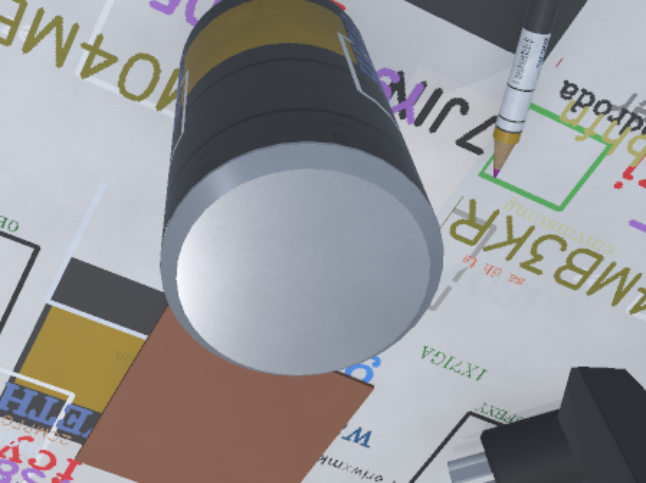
The in-plane displacement between the gripper axis and the charger located at (521, 454) amounts to 12.3 cm to the right and 22.4 cm down.
Compared with the fingertips, the pen located at (541, 15) sits off to the side by 10.4 cm to the right.
The sideways correction needed to align the end effector with the can located at (291, 191) is 1.4 cm to the right.
